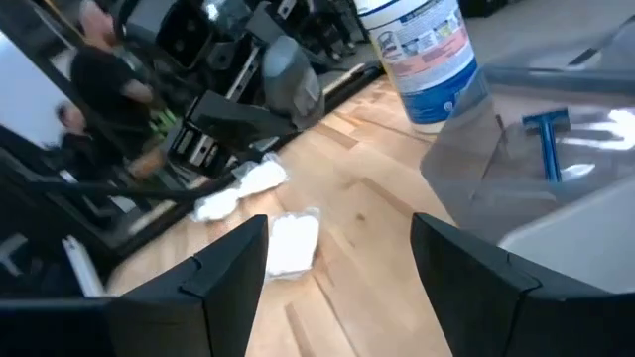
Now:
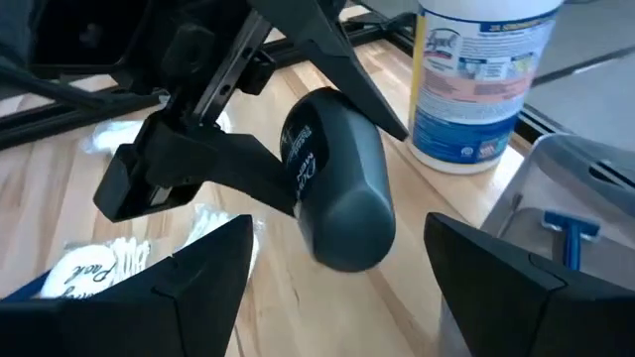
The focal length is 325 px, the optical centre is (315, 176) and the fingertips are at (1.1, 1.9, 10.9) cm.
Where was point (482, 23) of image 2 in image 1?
[400, 18]
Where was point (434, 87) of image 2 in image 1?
[399, 72]
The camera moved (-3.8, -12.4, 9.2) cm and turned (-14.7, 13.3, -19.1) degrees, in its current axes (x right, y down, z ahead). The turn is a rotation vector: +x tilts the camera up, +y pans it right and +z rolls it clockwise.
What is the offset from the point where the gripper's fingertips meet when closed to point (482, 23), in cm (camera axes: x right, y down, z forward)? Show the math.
In image 1: (400, 18)
Lens distortion: small
Corrected for the turn = (400, 18) rotated by (14.7, -13.3, 19.1) degrees = (397, -57)
Parallax in x = 397 - 482 = -85 px
Pixels from centre = 397 - 315 = 82 px
Depth = (focal length * move right - pixels from centre * move ahead) / parallax = (325 * (-3.8) - 82 * 9.2) / (-85) = (-1235 - 754.4) / (-85) = -1989.4 / (-85) = 23.4 cm
Right of the camera ≈ 12.2 cm
Down from the camera ≈ -11.2 cm
From the fingertips = (right, down, depth) - fingertips = (12.2, -11.2, 23.4) - (1.1, 1.9, 10.9) = (11.1, -13.1, 12.5) cm
Between the fingers? no
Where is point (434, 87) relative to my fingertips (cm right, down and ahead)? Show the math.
In image 1: (399, 72)
Lens distortion: small
Corrected for the turn = (399, 72) rotated by (14.7, -13.3, 19.1) degrees = (373, 3)
Parallax in y = 3 - 87 = -84 px
Pixels from centre = 3 - 176 = -173 px
Depth = (focal length * move down - pixels from centre * move ahead) / parallax = (325 * (-12.4) - (-173) * 9.2) / (-84) = (-4030 - (-1591.6)) / (-84) = -2438.4 / (-84) = 29.0 cm
Right of the camera = (x - centre x) * depth / focal length = (434 - 315) * 29.0 / 325 = 10.6 cm
Down from the camera = (y - centre y) * depth / focal length = (87 - 176) * 29.0 / 325 = -7.9 cm
From the fingertips = (right, down, depth) - fingertips = (10.6, -7.9, 29.0) - (1.1, 1.9, 10.9) = (9.5, -9.8, 18.1) cm
Between the fingers? no
